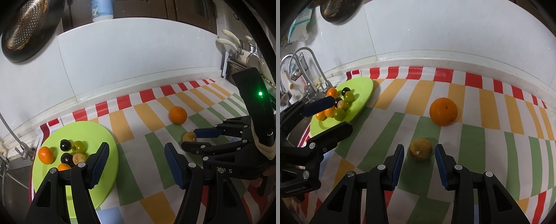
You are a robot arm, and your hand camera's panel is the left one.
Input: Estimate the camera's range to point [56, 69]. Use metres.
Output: Its depth is about 0.196 metres.
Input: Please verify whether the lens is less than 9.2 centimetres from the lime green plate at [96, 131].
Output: no
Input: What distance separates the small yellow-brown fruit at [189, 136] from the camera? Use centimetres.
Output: Somewhere near 16.9 centimetres.
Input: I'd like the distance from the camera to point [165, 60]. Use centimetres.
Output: Point [165, 60] sits about 30.3 centimetres away.
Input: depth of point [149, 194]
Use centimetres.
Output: 12.5 centimetres or so.
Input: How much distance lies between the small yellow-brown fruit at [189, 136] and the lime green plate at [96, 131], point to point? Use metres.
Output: They're about 0.183 metres apart.
